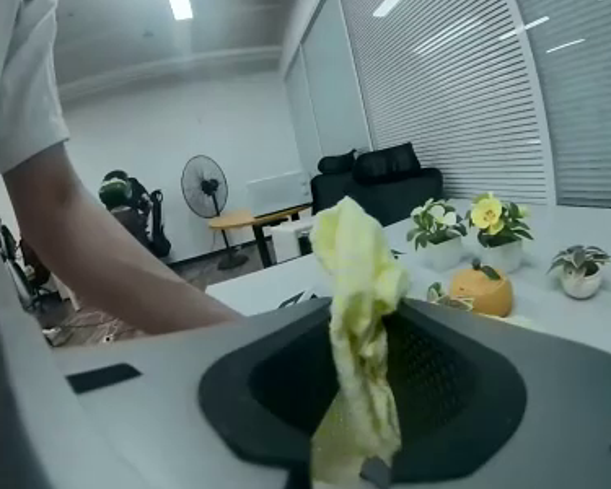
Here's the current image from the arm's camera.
[request] For this image, determine the depth of the yellow cloth at (x=357, y=307). Answer in m. Round it.
[reply] ~0.1 m
[request] Find the distance between the spot at pixel (x=531, y=48) and the yellow cloth at (x=357, y=307). Answer in m. Round it.
[reply] ~0.9 m
[request] Tell me the distance from the camera to the spot at pixel (x=240, y=114). Answer in m. Round it.
[reply] ~3.2 m
[request] Please report the distance between the lens and the spot at pixel (x=531, y=48). Answer in m. Round it.
[reply] ~0.4 m
[request] Is the camera closer to the spot at pixel (x=460, y=83) than to the spot at pixel (x=279, y=149)?
[reply] yes
